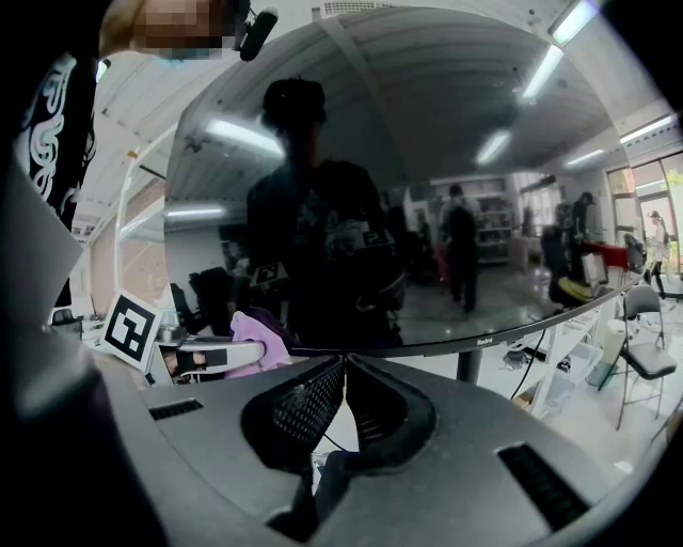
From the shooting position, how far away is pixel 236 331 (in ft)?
0.59

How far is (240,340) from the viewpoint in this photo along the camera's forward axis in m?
0.18

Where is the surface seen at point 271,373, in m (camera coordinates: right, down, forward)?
(-0.038, 0.051, 0.072)

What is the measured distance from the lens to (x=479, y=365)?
0.830 feet

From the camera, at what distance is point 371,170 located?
0.15 meters

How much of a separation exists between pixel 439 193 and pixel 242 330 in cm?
27.6

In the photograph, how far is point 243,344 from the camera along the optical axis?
0.16 metres

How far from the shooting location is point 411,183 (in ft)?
0.47

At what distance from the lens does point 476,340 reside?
5.64 inches

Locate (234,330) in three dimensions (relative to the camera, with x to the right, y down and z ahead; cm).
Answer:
(-15.3, 7.6, 19.1)

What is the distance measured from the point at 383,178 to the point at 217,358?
0.26m

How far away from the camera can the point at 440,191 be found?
13.6 cm

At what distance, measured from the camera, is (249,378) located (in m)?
0.07

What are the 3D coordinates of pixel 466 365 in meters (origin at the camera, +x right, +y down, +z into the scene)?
(0.255, 0.190, 0.264)
